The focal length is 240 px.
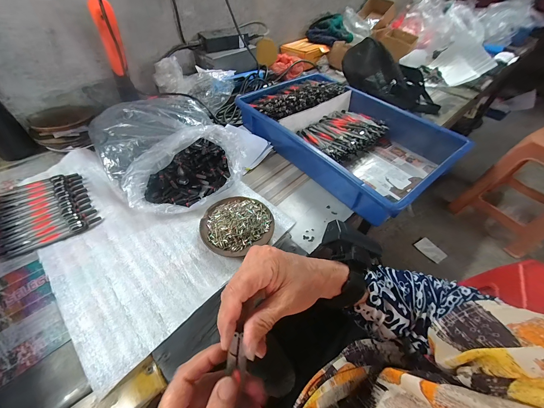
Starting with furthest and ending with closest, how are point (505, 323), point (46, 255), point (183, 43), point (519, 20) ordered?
1. point (519, 20)
2. point (183, 43)
3. point (46, 255)
4. point (505, 323)

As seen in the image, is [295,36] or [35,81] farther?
[295,36]

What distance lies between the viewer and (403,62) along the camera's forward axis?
2.515 feet

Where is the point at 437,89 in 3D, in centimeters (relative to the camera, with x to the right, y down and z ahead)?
(56.8, -39.1, 80.9)

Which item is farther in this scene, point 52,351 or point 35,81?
point 35,81

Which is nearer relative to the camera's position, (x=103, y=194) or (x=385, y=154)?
(x=103, y=194)

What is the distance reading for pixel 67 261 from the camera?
0.341m

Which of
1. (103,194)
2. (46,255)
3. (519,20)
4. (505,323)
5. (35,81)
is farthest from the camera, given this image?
(519,20)

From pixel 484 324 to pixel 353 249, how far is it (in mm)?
137

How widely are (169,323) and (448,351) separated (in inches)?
12.33

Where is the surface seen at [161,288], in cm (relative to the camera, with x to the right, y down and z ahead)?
(-15.0, 11.5, 32.1)

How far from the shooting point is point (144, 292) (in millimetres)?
316

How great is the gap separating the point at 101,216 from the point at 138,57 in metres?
0.440

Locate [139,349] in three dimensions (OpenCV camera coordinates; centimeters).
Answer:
(-14.9, 16.4, 26.6)

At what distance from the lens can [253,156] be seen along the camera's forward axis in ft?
1.655

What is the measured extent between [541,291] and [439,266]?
2.059ft

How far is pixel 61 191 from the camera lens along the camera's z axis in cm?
41.3

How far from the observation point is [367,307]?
26.8 cm

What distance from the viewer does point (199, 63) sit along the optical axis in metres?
0.690

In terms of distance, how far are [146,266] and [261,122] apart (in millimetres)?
361

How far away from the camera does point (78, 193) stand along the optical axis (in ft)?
1.382

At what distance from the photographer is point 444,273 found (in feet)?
3.616

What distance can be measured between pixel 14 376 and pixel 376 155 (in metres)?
0.660
